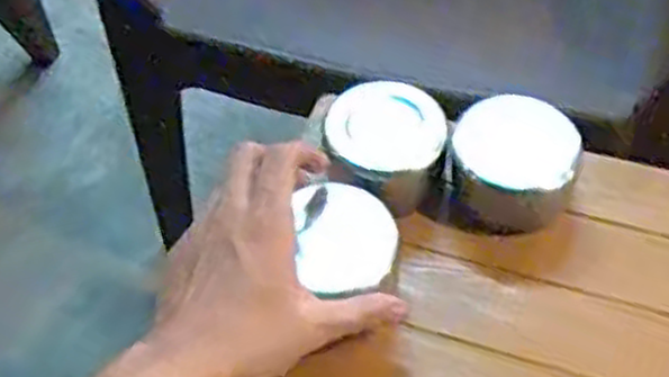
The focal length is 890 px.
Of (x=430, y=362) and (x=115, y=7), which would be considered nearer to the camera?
(x=430, y=362)

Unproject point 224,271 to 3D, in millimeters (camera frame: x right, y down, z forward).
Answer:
(-56, 42, 467)

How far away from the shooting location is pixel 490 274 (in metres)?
0.575

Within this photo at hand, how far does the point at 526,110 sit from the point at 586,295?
0.405 feet

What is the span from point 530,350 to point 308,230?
0.508 ft

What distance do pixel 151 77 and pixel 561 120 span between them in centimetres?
43.2

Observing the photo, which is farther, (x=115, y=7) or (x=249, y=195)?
(x=115, y=7)

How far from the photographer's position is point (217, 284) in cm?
46.5

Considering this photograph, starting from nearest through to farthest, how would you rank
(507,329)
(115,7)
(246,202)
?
(246,202), (507,329), (115,7)

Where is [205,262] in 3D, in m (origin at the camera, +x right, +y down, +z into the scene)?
(-0.069, 0.040, 0.490)

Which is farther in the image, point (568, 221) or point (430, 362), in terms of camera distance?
point (568, 221)

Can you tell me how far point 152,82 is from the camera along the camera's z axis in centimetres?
85.1

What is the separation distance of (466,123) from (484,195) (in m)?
0.050

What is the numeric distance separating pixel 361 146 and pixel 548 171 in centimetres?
12.0

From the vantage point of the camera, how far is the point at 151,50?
83.4 cm

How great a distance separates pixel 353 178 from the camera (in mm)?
570

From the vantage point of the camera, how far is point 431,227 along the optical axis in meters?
0.582

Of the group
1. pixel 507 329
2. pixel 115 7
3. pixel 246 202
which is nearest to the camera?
pixel 246 202

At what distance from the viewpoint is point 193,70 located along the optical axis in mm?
840

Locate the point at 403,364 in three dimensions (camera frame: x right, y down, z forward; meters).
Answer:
(0.041, 0.103, 0.531)

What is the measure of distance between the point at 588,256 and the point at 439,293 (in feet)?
0.336

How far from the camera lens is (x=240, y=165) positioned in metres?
0.510

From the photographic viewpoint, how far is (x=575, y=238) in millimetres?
583
